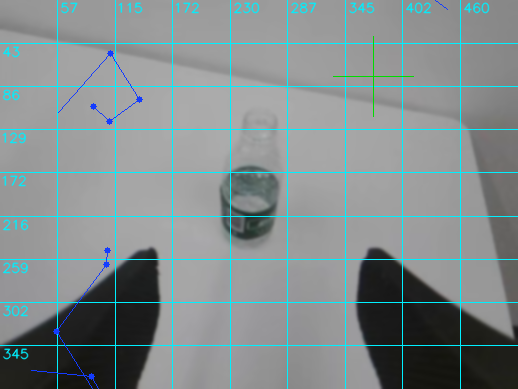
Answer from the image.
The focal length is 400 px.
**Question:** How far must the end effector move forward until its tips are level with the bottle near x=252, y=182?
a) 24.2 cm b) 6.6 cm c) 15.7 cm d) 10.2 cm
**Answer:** a

